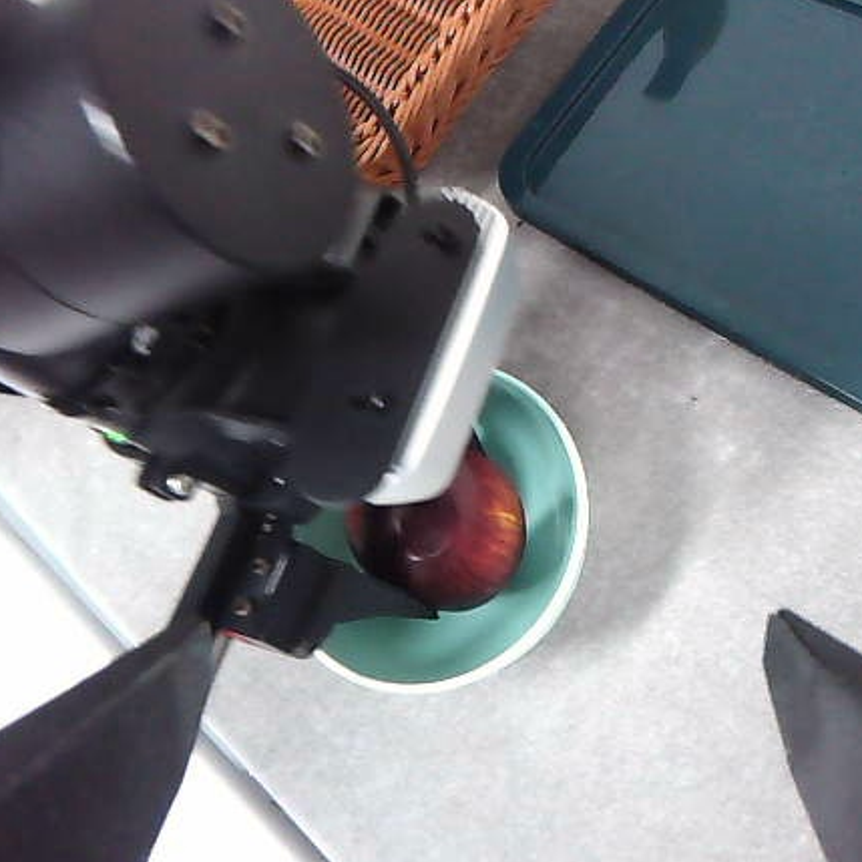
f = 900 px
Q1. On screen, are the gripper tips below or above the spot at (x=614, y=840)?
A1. Above

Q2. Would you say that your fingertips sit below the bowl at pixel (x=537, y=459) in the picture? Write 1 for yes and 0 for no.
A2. 1

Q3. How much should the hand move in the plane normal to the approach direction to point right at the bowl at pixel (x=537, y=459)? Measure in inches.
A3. 0.7 inches right, 2.4 inches down

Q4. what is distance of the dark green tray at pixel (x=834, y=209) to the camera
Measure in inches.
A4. 14.3 inches

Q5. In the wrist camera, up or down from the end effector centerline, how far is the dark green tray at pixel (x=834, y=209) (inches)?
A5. 0.8 inches up

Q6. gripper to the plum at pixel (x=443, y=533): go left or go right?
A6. Left

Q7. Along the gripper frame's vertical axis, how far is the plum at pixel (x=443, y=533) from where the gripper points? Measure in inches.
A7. 2.9 inches down

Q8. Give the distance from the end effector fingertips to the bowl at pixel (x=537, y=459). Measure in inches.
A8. 8.3 inches

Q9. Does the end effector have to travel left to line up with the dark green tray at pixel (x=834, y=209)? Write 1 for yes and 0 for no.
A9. 0

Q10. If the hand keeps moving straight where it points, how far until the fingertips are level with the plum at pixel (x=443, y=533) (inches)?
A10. 6.6 inches

